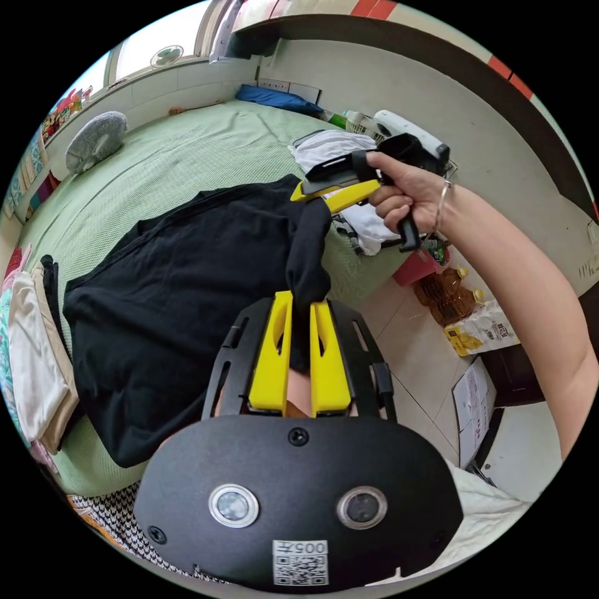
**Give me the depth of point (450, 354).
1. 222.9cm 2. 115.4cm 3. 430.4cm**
2. 115.4cm

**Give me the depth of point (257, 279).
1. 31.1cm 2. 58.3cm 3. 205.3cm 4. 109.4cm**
1. 31.1cm

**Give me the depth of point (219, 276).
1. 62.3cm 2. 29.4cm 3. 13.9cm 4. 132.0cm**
2. 29.4cm

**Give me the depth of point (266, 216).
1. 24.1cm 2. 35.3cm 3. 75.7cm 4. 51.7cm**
2. 35.3cm

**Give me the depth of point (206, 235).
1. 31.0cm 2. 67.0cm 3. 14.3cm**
1. 31.0cm

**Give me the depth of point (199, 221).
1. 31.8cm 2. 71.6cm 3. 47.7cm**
1. 31.8cm

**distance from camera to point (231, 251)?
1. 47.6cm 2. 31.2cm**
2. 31.2cm

